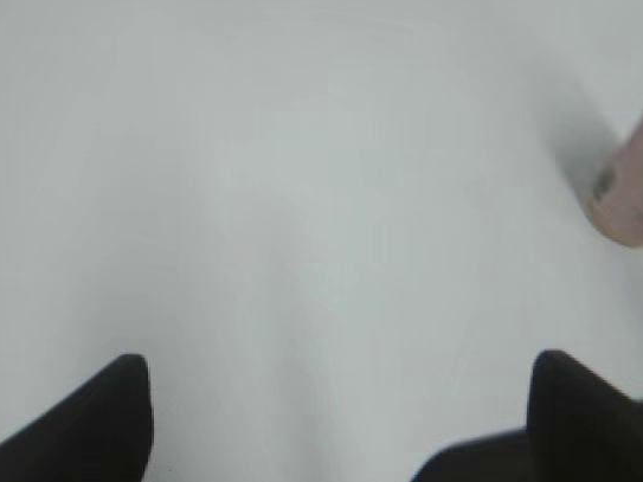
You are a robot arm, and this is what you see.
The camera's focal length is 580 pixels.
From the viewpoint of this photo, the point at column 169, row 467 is 329 mm away.
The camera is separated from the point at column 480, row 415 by 358 mm.
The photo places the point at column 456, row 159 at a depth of 450 mm.
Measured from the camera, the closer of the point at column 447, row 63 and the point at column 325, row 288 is the point at column 325, row 288.
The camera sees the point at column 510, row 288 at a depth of 400 mm.
